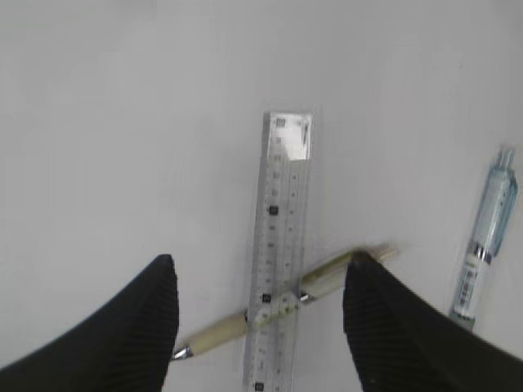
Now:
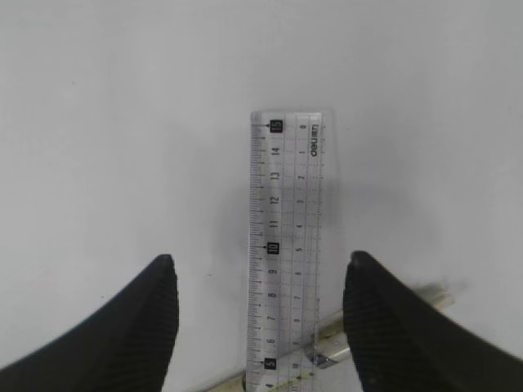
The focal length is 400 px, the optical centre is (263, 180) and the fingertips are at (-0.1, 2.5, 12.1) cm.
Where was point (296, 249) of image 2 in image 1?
[289, 212]
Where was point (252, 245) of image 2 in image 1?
[258, 208]
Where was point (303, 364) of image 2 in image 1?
[290, 299]
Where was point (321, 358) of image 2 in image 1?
[304, 296]
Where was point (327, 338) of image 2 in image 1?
[309, 281]
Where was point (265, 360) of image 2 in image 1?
[262, 295]
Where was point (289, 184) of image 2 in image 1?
[287, 164]
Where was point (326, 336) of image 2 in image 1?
[308, 280]
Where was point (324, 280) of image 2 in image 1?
[308, 235]
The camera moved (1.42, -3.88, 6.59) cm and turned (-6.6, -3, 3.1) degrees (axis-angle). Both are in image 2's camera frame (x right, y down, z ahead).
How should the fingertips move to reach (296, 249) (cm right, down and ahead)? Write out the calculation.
Match in image 1: (289, 212)
Lens distortion: small
Without the rotation = (289, 212) rotated by (6.6, 3, -3.1) degrees = (311, 164)
Parallax in y = 164 - 249 = -85 px
Pixels from centre = 164 - 180 = -16 px
Depth = (focal length * move down - pixels from centre * move ahead) / parallax = (400 * (-3.88) - (-16) * 6.59) / (-85) = (-1552 - (-105.44)) / (-85) = -1446.56 / (-85) = 17.0 cm
Right of the camera = (x - centre x) * depth / focal length = (296 - 263) * 17.0 / 400 = 1.4 cm
Down from the camera = (y - centre y) * depth / focal length = (249 - 180) * 17.0 / 400 = 2.9 cm
From the fingertips = (right, down, depth) - fingertips = (1.4, 2.9, 17.0) - (-0.1, 2.5, 12.1) = (1.5, 0.4, 4.9) cm
Would closing now pinch that exact spot? no
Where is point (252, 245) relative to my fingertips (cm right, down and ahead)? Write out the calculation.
Match in image 1: (258, 208)
Lens distortion: small
Without the rotation = (258, 208) rotated by (6.6, 3, -3.1) degrees = (279, 162)
Parallax in y = 162 - 245 = -83 px
Pixels from centre = 162 - 180 = -18 px
Depth = (focal length * move down - pixels from centre * move ahead) / parallax = (400 * (-3.88) - (-18) * 6.59) / (-83) = (-1552 - (-118.62)) / (-83) = -1433.38 / (-83) = 17.3 cm
Right of the camera = (x - centre x) * depth / focal length = (252 - 263) * 17.3 / 400 = -0.5 cm
Down from the camera = (y - centre y) * depth / focal length = (245 - 180) * 17.3 / 400 = 2.8 cm
From the fingertips = (right, down, depth) - fingertips = (-0.5, 2.8, 17.3) - (-0.1, 2.5, 12.1) = (-0.4, 0.3, 5.2) cm
Would closing now pinch that exact spot? no
